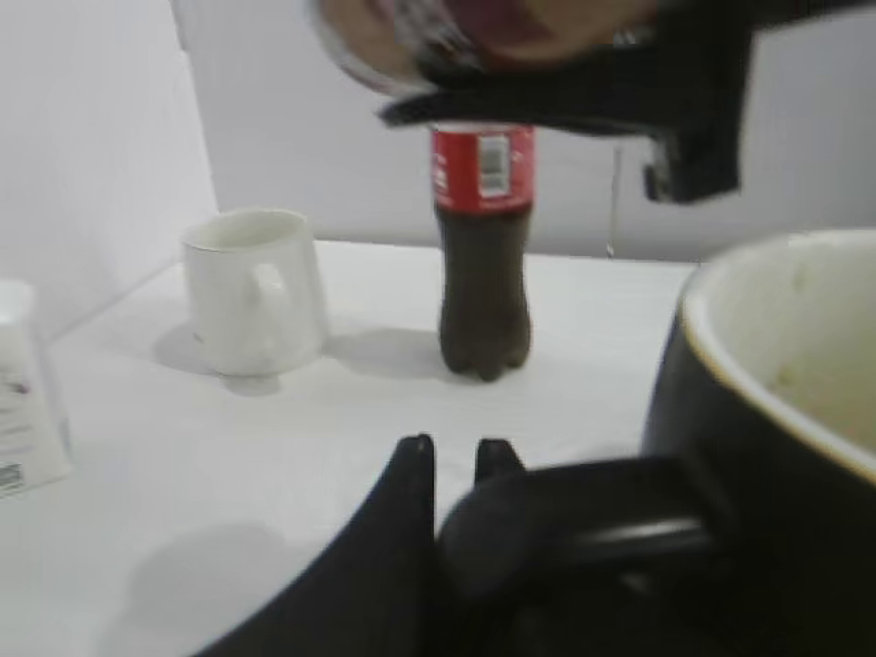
- After spinning the image half a turn, is the white mug on the left-hand side?
- no
- Imagine showing someone this image flipped left-to-right; which object would they see farther left, the white mug or the cola bottle seen at x=482, y=252?
- the cola bottle
